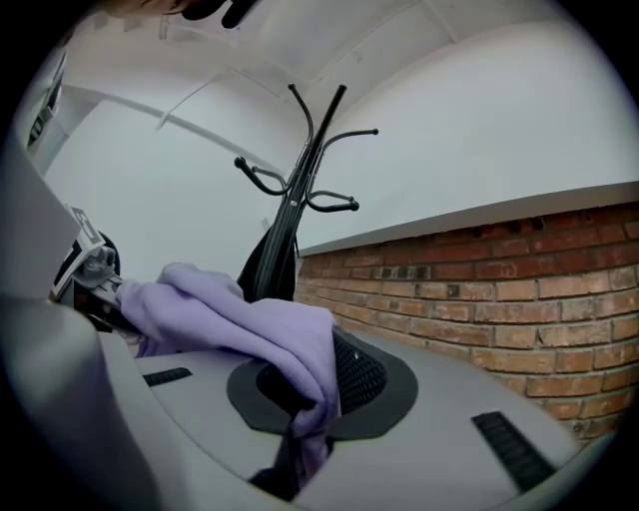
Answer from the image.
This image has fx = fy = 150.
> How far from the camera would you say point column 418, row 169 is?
Around 40 cm
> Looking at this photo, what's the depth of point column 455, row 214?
Around 29 cm
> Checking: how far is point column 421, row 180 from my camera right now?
Around 38 cm
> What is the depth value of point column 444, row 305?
Around 34 cm
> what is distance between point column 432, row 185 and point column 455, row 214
Around 11 cm
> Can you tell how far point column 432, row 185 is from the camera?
Around 35 cm
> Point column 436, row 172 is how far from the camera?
Around 35 cm
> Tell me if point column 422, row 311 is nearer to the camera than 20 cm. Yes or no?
No
